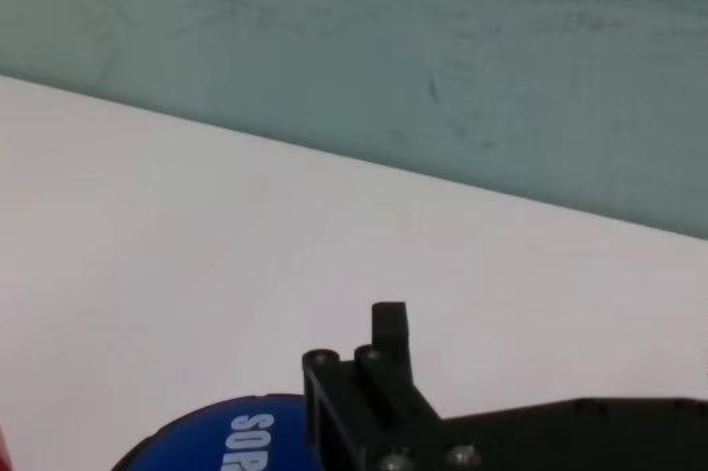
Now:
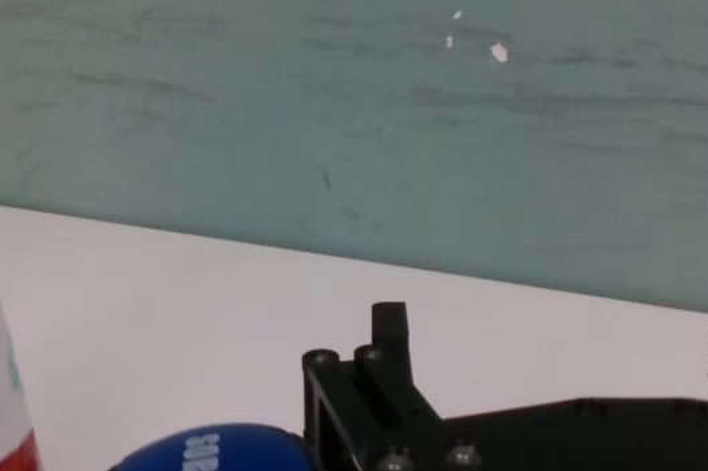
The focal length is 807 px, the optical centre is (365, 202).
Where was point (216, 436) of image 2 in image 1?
[267, 418]
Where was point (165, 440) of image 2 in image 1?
[207, 414]
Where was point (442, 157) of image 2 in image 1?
[576, 68]
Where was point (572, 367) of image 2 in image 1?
out of view
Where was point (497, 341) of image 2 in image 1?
[629, 303]
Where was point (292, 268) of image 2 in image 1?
[385, 189]
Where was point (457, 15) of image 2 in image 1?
out of view
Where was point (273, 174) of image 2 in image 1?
[370, 78]
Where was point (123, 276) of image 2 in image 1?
[199, 184]
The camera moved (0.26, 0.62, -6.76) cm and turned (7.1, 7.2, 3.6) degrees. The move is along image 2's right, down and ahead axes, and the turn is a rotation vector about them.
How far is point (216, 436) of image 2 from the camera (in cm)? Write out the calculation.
In image 1: (267, 418)
Lens distortion: small
Without the rotation = (267, 418) rotated by (-7.1, -7.2, -3.6) degrees = (173, 546)
Shift in y = 546 - 436 = 110 px
Pixels from centre = 546 - 202 = 344 px
Depth = (focal length * move down - pixels from centre * move ahead) / shift = (807 * 0.62 - 344 * (-6.76)) / 110 = (500.34 - (-2325.44)) / 110 = 2825.78 / 110 = 25.7 cm
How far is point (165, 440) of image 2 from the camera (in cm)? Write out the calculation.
In image 1: (207, 414)
Lens distortion: small
Without the rotation = (207, 414) rotated by (-7.1, -7.2, -3.6) degrees = (107, 548)
Shift in y = 548 - 440 = 108 px
Pixels from centre = 548 - 202 = 346 px
Depth = (focal length * move down - pixels from centre * move ahead) / shift = (807 * 0.62 - 346 * (-6.76)) / 108 = (500.34 - (-2338.96)) / 108 = 2839.3 / 108 = 26.3 cm
